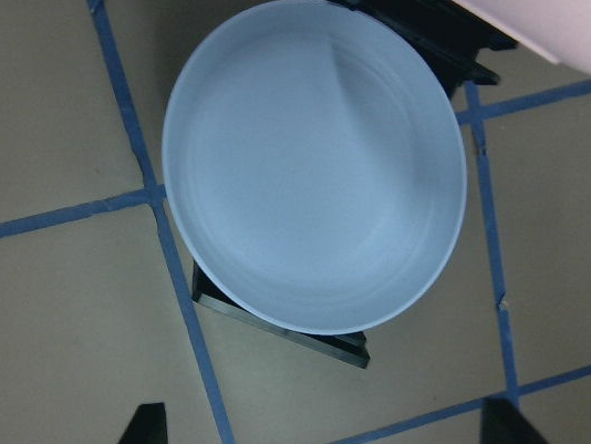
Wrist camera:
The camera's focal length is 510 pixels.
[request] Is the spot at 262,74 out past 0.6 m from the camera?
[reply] Nope
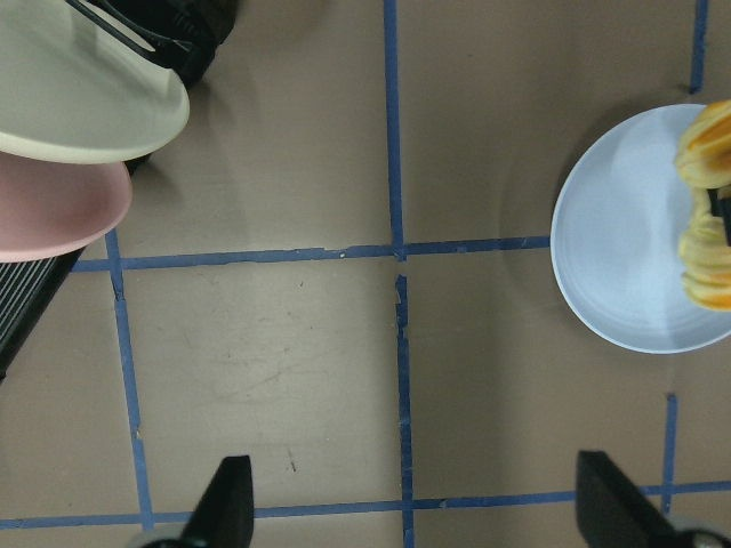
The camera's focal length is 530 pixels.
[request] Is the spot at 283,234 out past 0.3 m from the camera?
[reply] Yep
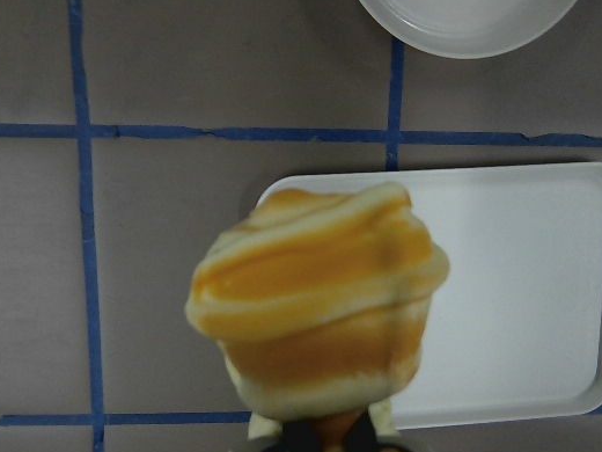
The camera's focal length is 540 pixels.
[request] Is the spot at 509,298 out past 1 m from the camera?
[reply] Nope
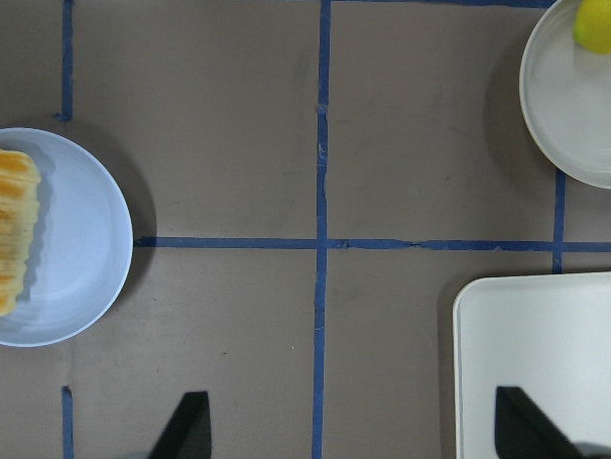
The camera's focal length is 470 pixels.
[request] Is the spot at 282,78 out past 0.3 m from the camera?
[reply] Yep
